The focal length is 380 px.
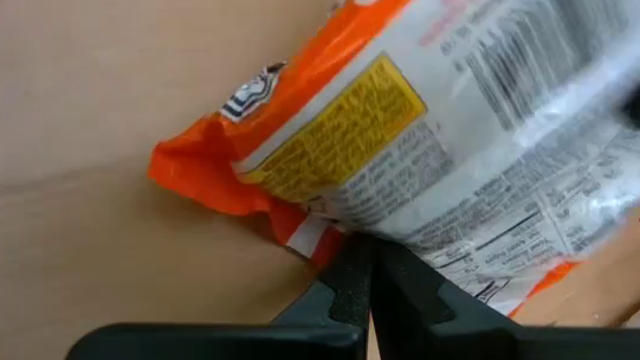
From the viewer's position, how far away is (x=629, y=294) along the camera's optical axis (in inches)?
6.41

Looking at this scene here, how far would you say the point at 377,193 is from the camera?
0.09 meters

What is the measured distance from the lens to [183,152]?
0.09 metres

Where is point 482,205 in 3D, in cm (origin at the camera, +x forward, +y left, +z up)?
(9.8, -4.2, -0.7)

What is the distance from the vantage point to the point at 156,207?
0.09 metres

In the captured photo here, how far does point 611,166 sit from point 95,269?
0.427ft

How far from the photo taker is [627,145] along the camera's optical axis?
0.10 m

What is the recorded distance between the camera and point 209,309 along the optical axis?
0.09m

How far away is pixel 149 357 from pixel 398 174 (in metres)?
0.07

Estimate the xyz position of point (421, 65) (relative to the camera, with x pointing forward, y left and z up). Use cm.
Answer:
(8.3, -2.2, 2.5)

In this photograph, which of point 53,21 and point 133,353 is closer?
point 133,353

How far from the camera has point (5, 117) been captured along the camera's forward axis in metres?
0.07

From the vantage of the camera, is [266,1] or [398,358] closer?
[398,358]

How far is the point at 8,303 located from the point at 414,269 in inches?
3.10

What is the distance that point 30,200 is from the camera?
0.249ft

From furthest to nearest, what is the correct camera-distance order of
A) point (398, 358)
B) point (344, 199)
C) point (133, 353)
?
point (344, 199) > point (398, 358) > point (133, 353)

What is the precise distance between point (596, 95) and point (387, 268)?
6.7cm

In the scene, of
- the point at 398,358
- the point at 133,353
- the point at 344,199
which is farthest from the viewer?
the point at 344,199

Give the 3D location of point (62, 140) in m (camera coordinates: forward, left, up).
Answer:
(0.079, 0.053, 0.008)

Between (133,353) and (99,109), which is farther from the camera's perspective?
(99,109)

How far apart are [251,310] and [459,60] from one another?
0.08 m

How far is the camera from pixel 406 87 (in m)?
0.08

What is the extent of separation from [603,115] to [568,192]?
22 mm
